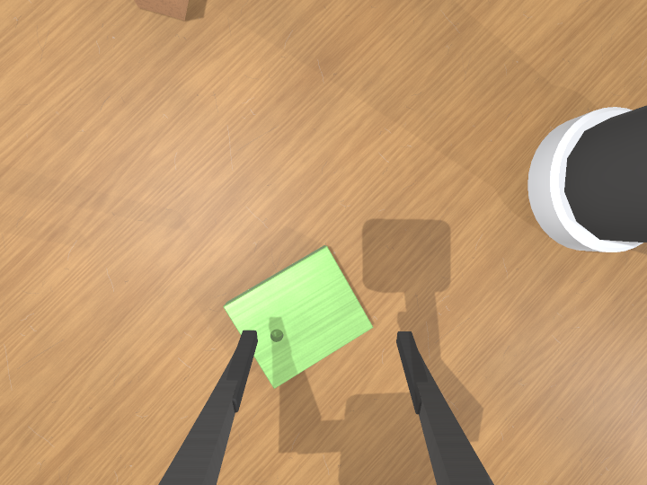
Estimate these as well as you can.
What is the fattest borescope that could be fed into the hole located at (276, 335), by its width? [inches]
0.3 inches

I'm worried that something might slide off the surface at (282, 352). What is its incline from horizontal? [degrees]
0°

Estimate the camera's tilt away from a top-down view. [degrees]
8°

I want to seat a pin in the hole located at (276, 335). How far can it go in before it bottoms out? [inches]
0.3 inches

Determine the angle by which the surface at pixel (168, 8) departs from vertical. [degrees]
0°

